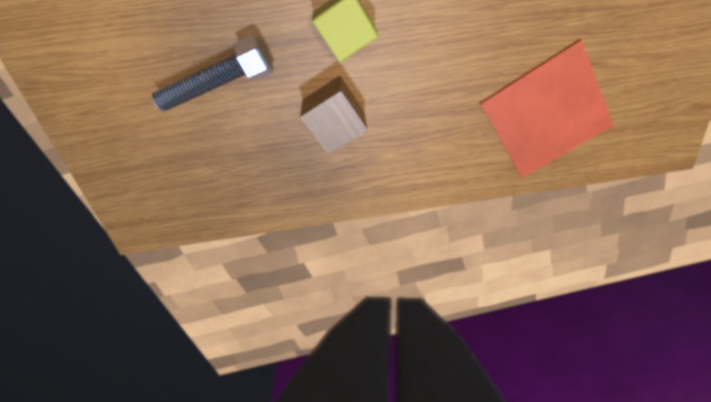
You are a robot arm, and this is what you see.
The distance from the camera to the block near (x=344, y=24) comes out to 11 in.
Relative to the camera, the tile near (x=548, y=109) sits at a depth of 14 in.
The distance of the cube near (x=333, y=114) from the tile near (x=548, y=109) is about 7 in.
